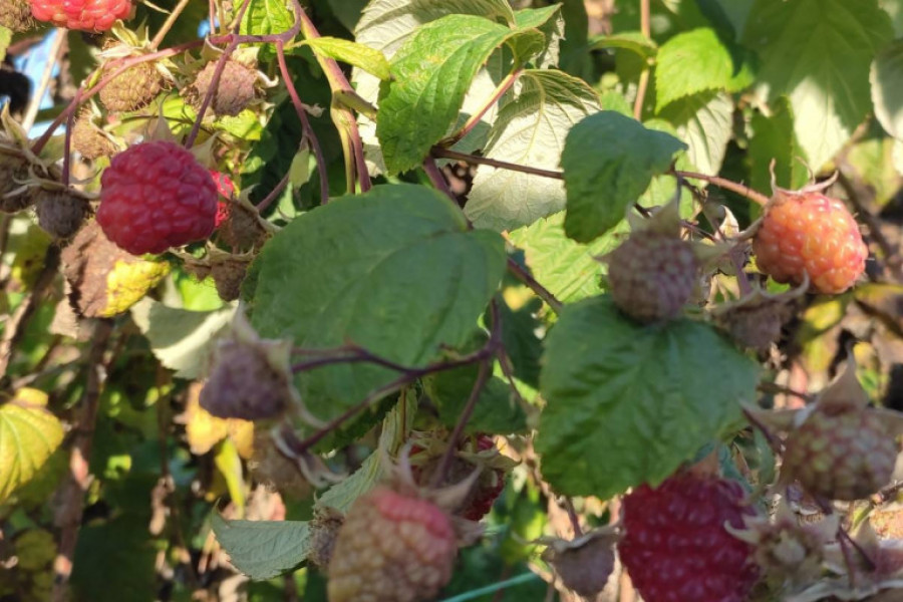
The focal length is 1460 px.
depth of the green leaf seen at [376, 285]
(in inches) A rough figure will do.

9 inches

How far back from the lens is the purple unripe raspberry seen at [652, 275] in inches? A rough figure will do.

9 inches

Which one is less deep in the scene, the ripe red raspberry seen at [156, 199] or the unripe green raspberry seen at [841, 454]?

the unripe green raspberry

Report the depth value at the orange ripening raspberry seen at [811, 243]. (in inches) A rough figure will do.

10 inches

